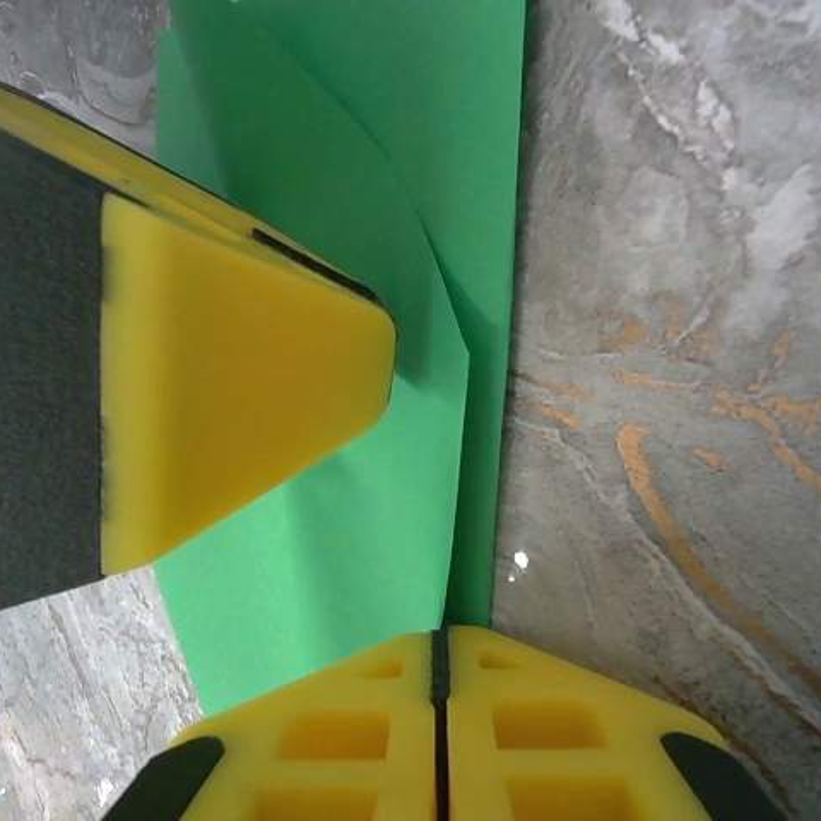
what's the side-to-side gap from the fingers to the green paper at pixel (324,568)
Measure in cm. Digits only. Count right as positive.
-2
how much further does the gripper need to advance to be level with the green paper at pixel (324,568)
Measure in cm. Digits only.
2
